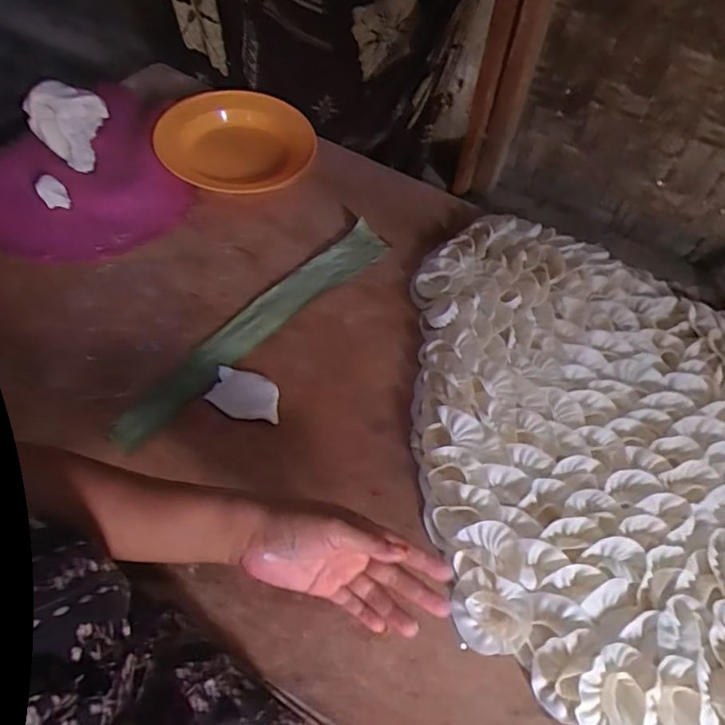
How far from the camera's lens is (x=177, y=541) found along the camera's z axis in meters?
0.430

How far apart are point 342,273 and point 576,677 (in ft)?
1.663

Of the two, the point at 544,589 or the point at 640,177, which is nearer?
the point at 544,589

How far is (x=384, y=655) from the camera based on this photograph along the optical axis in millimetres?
502

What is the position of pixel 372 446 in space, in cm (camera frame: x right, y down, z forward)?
(1.1, 9.0, 60.7)

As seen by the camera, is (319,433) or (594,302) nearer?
(319,433)

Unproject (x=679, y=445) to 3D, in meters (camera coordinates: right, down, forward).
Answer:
(0.331, 0.086, 0.594)

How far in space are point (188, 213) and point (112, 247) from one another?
106mm

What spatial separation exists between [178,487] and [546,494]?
348mm

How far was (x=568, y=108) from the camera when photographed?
862 mm

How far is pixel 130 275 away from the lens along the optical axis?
0.700 meters

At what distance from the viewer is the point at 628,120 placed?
0.827m

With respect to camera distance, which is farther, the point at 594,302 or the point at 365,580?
the point at 594,302

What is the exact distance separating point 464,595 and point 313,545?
0.190 meters

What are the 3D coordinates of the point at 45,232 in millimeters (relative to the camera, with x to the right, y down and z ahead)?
(-401, -164, 718)

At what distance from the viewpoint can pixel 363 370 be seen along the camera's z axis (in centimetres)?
66.5

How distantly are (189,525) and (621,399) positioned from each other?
0.471 m

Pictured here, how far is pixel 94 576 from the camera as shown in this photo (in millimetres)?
326

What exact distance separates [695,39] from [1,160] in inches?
35.80

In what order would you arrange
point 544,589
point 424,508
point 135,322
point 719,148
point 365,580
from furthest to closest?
1. point 719,148
2. point 135,322
3. point 424,508
4. point 544,589
5. point 365,580

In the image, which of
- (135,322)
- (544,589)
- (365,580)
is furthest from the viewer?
(135,322)

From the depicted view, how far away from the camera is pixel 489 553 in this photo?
0.530 metres

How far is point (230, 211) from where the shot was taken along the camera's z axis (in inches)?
30.62
